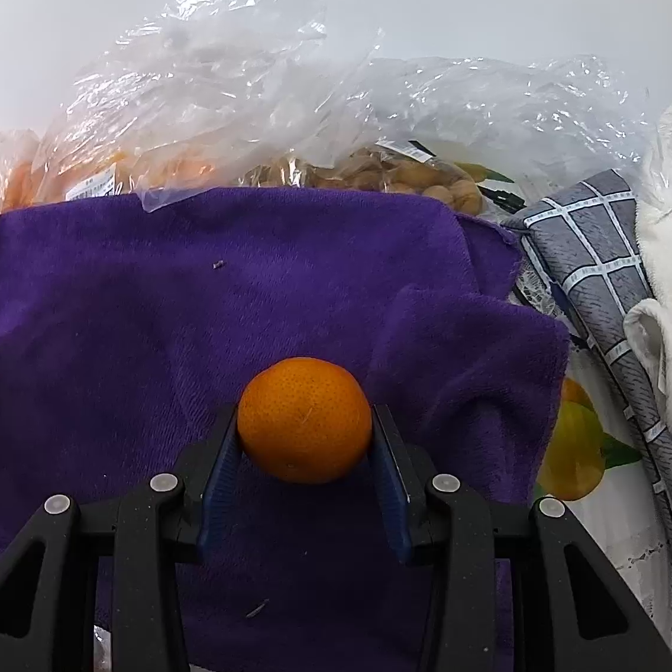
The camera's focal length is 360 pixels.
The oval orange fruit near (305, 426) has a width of 3.9 centimeters.
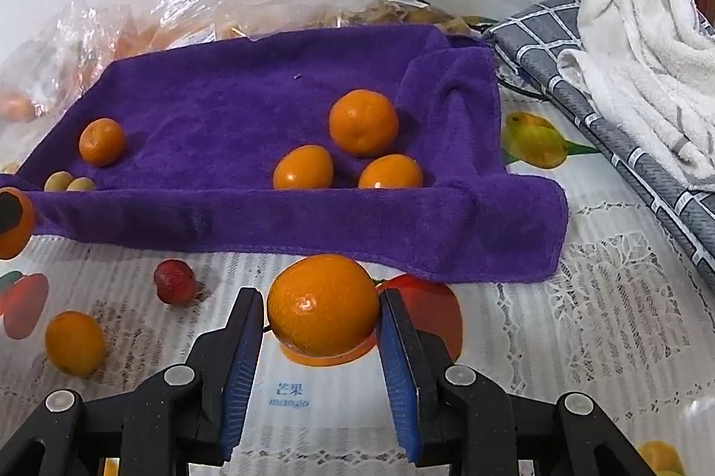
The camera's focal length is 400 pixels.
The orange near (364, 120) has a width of 4.2 centimeters.
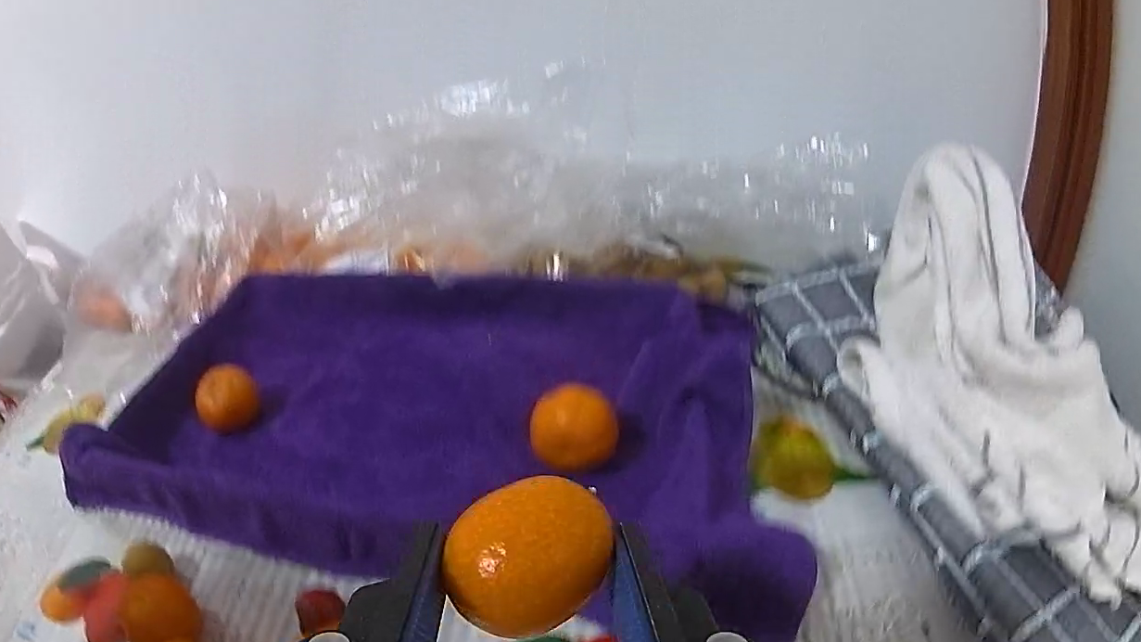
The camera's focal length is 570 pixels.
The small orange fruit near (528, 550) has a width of 3.5 centimeters.
